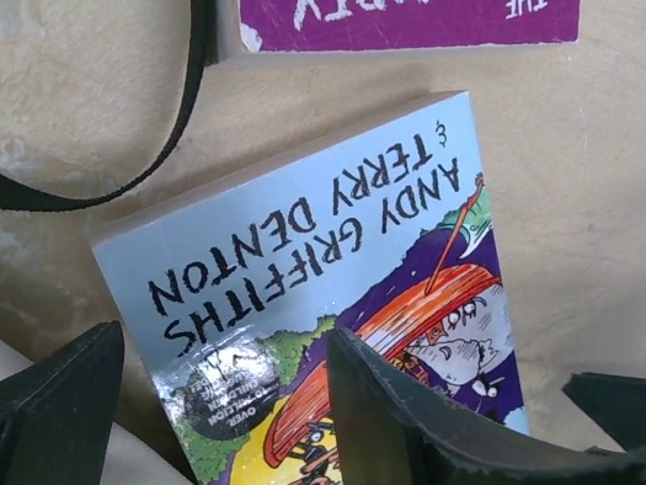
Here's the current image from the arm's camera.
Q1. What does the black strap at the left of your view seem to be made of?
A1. It seems to be made of woven fabric.

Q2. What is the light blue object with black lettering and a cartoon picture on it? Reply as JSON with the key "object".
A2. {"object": "book"}

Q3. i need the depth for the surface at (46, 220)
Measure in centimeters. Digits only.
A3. 14.7

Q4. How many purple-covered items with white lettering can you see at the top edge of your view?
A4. There is one.

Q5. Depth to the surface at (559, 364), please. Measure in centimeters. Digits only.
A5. 26.2

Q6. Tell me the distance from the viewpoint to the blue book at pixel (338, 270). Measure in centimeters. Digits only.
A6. 17.3

